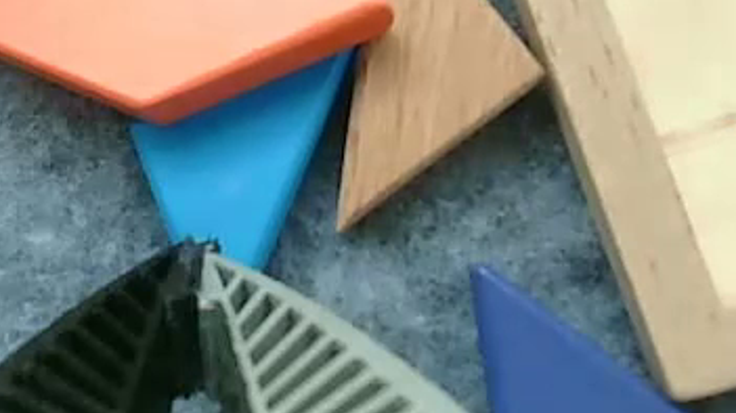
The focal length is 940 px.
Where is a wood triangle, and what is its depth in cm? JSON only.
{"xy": [426, 59], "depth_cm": 12.0}
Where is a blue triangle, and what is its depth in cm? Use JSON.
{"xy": [240, 164], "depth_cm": 12.4}
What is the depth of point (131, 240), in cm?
13.4
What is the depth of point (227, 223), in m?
0.123
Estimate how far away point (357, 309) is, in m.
0.129
